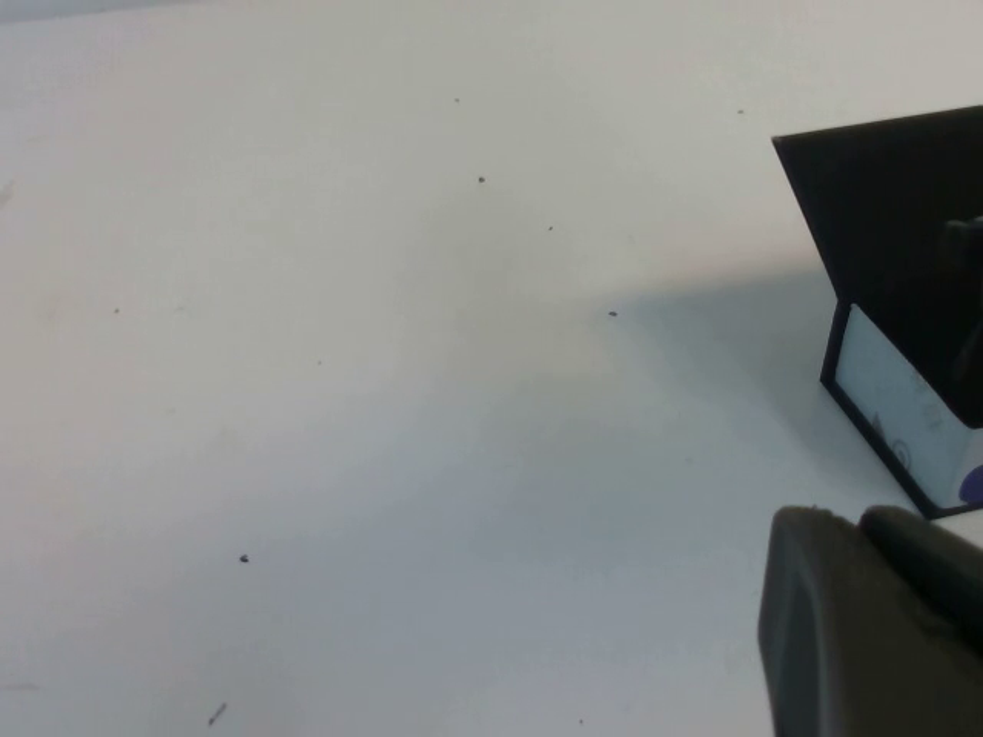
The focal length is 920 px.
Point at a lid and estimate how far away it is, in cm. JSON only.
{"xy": [879, 188], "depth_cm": 29.9}
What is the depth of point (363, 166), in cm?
51.3
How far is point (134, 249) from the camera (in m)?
0.47
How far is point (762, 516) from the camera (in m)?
0.31
